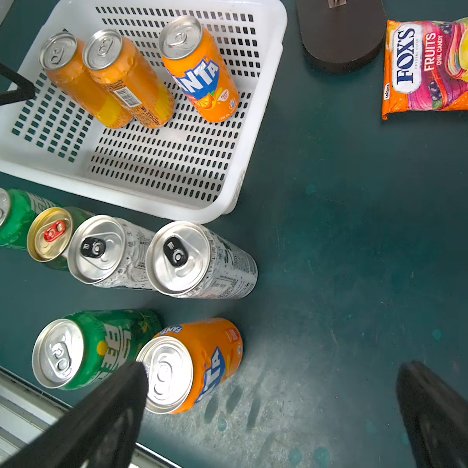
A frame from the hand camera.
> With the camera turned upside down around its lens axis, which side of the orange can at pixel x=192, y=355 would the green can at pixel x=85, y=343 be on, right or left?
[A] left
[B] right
[B]
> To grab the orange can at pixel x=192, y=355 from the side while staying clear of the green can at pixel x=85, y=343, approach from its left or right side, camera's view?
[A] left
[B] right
[B]
